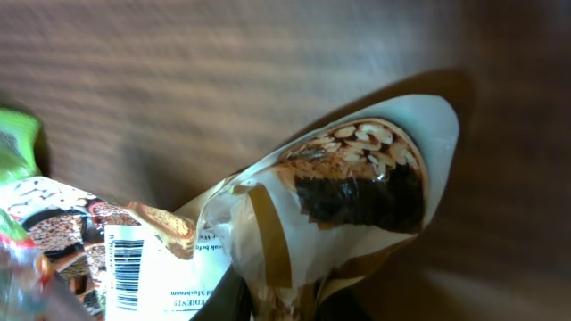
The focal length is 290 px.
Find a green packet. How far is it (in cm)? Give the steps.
Location: (19, 124)
Endpoints: (20, 112), (20, 178)
Span in the image = 178 − 112 = 66 px
True span ≈ 3.4 cm
Distance = focal length × true span ÷ span in the image = 290 × 3.4 ÷ 66 = 14.9 cm
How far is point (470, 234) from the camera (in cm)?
7.7
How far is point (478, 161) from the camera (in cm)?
7.0
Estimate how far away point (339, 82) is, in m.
0.08
